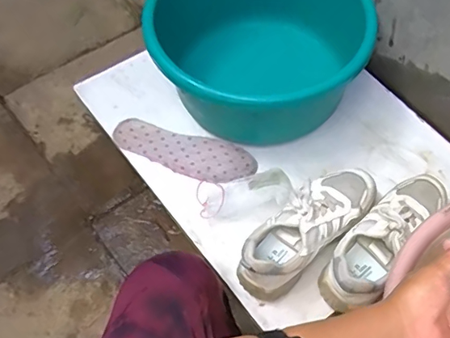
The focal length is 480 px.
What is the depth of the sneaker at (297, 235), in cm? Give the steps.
Edge pixels: (245, 289), (364, 171)
Real span across the view ≈ 23.8 cm
Span in the image = √((364 − 245)² + (289 − 171)²) = 168 px
Distance = focal length × real span ÷ span in the image = 480 × 23.8 ÷ 168 = 68.0 cm
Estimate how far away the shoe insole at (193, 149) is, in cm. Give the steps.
Edge pixels: (112, 136), (257, 171)
Real span across the view ≈ 24.6 cm
Span in the image = √((257 − 112)² + (171 − 136)²) = 149 px
Distance = focal length × real span ÷ span in the image = 480 × 24.6 ÷ 149 = 79.2 cm
